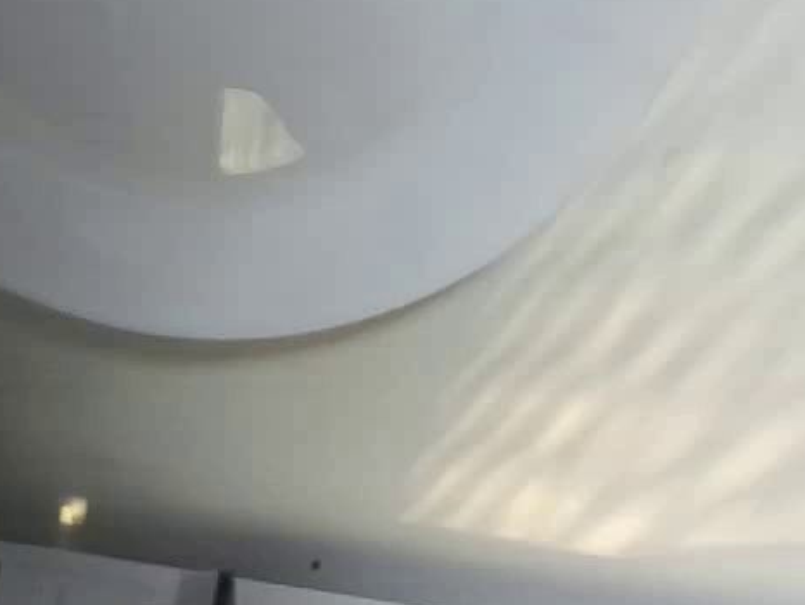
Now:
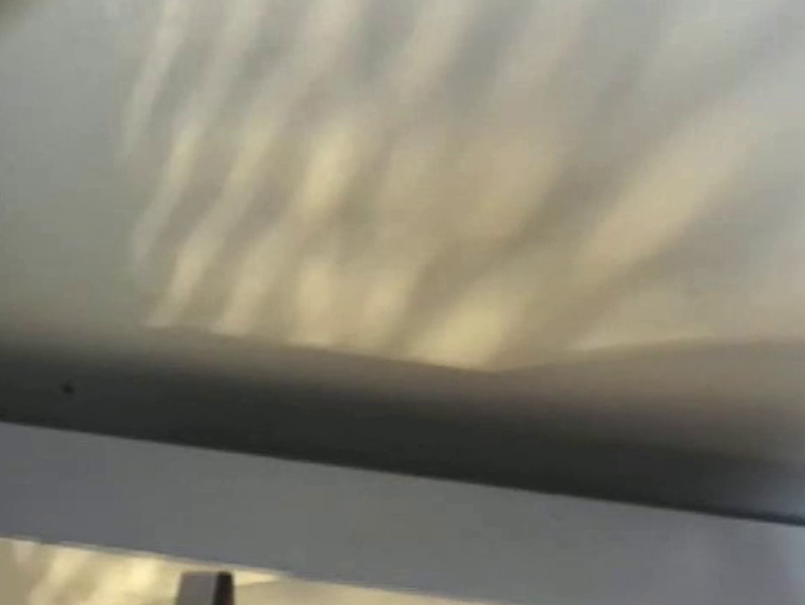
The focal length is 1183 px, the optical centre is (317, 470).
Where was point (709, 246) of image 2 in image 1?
[775, 482]
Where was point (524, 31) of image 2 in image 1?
[708, 354]
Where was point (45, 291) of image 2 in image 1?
[338, 493]
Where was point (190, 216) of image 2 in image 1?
[465, 447]
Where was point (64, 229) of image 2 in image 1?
[375, 451]
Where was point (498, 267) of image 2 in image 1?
[648, 489]
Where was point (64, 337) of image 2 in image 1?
[335, 526]
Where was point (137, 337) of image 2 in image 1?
[388, 528]
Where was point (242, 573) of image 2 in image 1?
out of view
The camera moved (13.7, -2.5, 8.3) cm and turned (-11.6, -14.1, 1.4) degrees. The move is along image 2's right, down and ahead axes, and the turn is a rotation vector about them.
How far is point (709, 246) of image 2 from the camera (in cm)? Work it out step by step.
Match in image 1: (775, 482)
Lens distortion: small
Corrected for the turn = (775, 482) rotated by (11.6, 14.1, -1.4) degrees = (1166, 205)
Shift in x = 1166 − 709 = 457 px
Pixels from centre = 1166 − 317 = 849 px
Depth = (focal length × move right − pixels from centre × move ahead) / shift = (1183 × 13.7 − 849 × 8.3) / 457 = (16207.1 − 7046.7) / 457 = 9160.4 / 457 = 20.0 cm
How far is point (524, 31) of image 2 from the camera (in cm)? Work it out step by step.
Match in image 1: (708, 354)
Lens distortion: small
Corrected for the turn = (708, 354) rotated by (11.6, 14.1, -1.4) degrees = (1090, 55)
Shift in x = 1090 − 524 = 566 px
Pixels from centre = 1090 − 317 = 773 px
Depth = (focal length × move right − pixels from centre × move ahead) / shift = (1183 × 13.7 − 773 × 8.3) / 566 = (16207.1 − 6415.9) / 566 = 9791.2 / 566 = 17.3 cm
